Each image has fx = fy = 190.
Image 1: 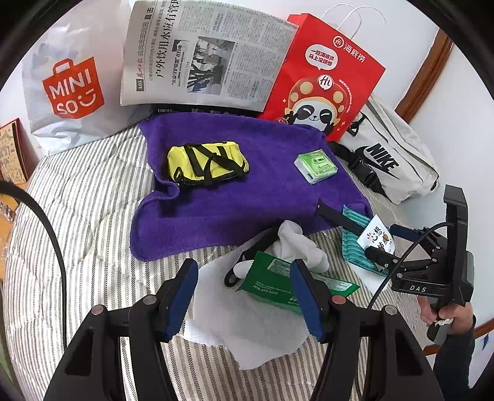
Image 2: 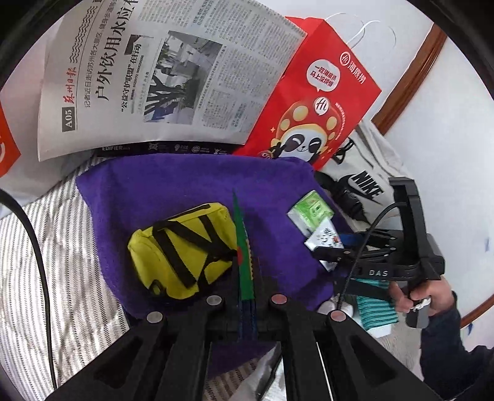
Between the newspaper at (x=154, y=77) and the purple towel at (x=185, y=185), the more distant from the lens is the purple towel.
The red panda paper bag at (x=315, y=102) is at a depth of 25 centimeters.
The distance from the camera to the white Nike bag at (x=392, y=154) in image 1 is 35 centimeters.
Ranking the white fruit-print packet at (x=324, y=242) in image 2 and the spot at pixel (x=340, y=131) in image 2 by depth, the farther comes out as the spot at pixel (x=340, y=131) in image 2.
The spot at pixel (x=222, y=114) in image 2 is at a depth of 21 centimeters.
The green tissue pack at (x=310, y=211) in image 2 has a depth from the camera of 26 centimeters.
